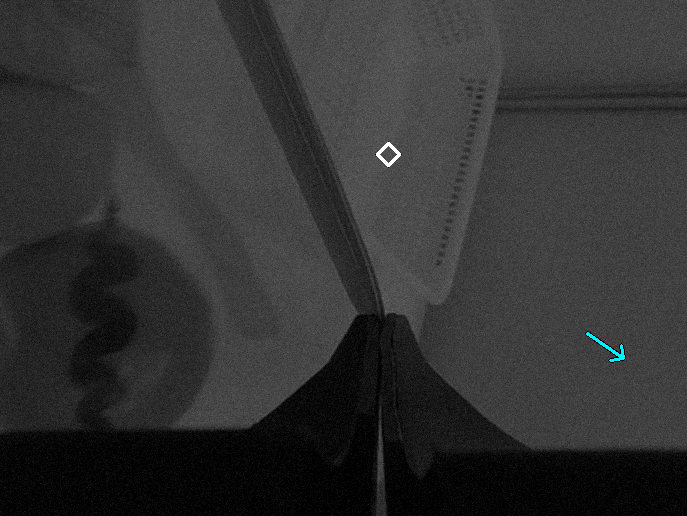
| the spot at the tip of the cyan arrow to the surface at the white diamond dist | 40.7 cm |
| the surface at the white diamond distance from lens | 70.4 cm |
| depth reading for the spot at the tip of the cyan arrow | 74.9 cm |
